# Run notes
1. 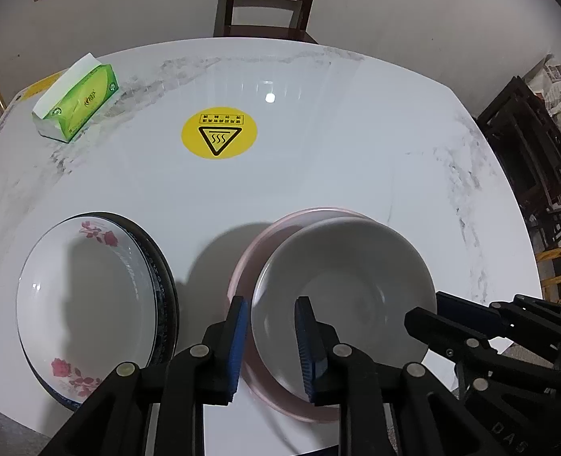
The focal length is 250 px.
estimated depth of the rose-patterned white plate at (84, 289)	18cm.
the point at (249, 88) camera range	34cm.
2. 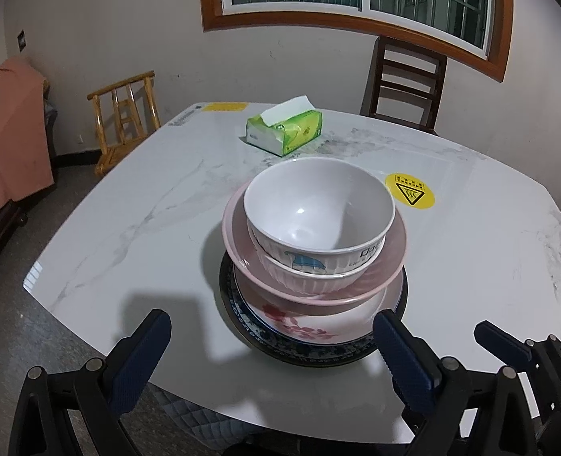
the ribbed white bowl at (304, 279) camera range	17cm.
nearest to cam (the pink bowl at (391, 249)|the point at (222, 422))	The pink bowl at (391, 249).
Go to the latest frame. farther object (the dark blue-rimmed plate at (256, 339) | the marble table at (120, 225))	The marble table.
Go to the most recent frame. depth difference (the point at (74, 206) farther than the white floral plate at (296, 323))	104cm.
